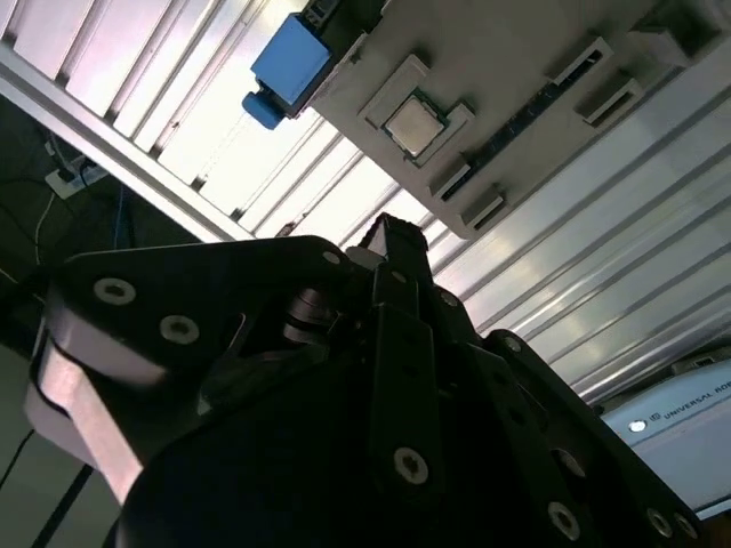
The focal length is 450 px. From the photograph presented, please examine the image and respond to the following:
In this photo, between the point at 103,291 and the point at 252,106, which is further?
the point at 252,106

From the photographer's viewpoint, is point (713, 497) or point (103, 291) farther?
point (713, 497)

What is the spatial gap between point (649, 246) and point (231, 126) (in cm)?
35.7

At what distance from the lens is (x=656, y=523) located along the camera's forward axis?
0.279ft

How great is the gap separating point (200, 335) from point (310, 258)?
41 mm

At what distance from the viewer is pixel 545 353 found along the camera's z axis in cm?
44.4

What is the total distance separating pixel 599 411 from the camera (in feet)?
1.469

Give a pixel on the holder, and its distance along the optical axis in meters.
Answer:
(560, 75), 0.291 meters

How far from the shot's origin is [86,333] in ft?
0.237

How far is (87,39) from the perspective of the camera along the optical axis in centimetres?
32.0

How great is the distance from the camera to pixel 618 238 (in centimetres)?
37.7

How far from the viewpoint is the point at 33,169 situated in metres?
1.238

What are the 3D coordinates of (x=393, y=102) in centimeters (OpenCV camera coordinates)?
(2.1, -11.8, 31.7)

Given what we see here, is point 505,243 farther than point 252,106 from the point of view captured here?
Yes

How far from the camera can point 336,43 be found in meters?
0.173

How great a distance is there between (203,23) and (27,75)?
143 millimetres

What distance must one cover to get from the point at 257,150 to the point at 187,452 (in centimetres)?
32.3

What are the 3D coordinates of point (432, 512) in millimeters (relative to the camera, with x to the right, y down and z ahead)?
(10, 35, 64)
